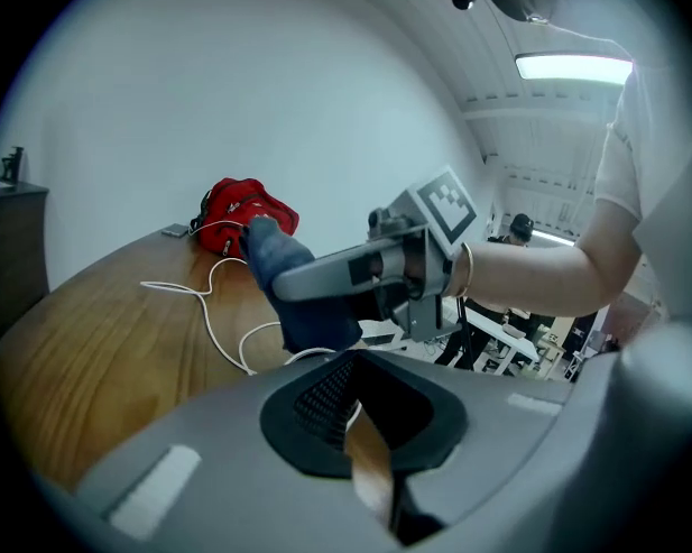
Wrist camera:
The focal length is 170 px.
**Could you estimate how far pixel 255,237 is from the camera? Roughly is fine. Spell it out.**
Twelve centimetres.

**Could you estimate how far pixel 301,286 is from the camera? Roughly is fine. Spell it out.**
Twelve centimetres.

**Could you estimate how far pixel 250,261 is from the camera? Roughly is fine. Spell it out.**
Thirteen centimetres.

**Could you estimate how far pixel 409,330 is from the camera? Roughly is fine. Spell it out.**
Fifteen centimetres.

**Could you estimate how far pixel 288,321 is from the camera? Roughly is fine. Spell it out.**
Fourteen centimetres.

